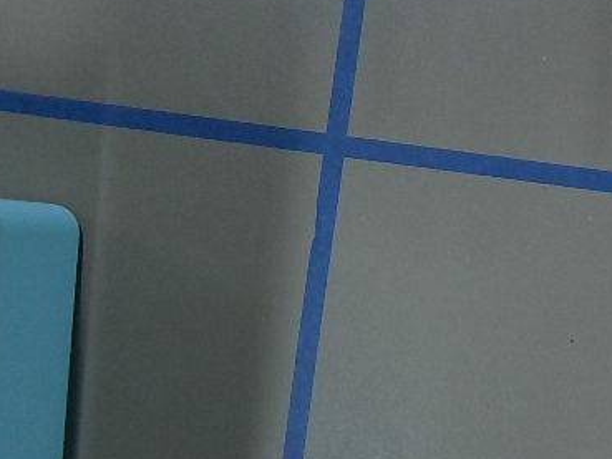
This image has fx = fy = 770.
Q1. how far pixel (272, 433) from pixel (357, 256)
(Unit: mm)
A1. 98 mm.

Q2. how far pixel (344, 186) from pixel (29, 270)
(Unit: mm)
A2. 144 mm.

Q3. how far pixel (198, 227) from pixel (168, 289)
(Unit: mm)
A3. 34 mm.

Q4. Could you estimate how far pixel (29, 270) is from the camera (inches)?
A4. 12.8 in.

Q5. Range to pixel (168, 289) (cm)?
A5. 38.6 cm.

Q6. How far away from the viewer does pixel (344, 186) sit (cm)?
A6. 37.3 cm.

